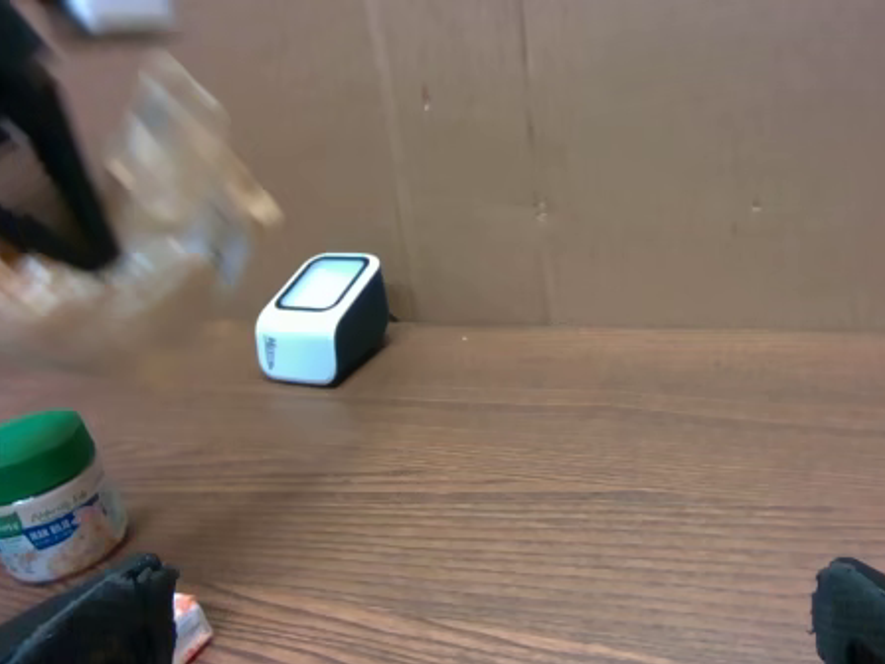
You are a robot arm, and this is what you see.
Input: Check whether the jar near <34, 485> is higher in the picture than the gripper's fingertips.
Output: Yes.
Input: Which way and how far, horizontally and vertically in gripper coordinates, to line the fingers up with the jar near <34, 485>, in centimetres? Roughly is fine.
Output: It's 27 centimeters left and 14 centimeters down in the gripper's frame.
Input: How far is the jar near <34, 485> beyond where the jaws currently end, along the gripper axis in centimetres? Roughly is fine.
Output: Roughly 22 centimeters ahead of the tips.
